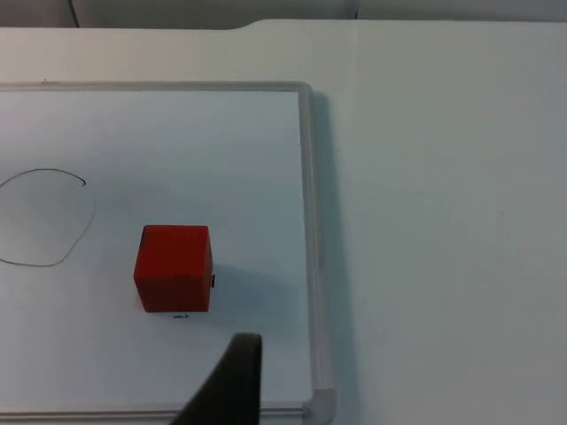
So how far away from us is the red cube at (x=173, y=267) in this picture? I need it in cm.
39.0
What's the distance to the point at (x=517, y=215) from the camera position? I need it in cm.
50.1
In this picture, how far from the camera is the point at (x=254, y=173)? I need it in cm.
52.9
How far do you reckon the red cube at (x=173, y=267) is from the point at (x=72, y=194)? I need it in cm.
17.8
Depth of the point at (x=72, y=194) from the viewer? I need it in cm.
50.9
Nearer to camera: the point at (x=55, y=204), or the point at (x=198, y=15)?
point at (x=55, y=204)
What depth would a depth sensor at the camera report for the point at (x=109, y=176)? I need it in cm.
52.5
is the point at (x=296, y=42) further away than 100 centimetres from cam
nope
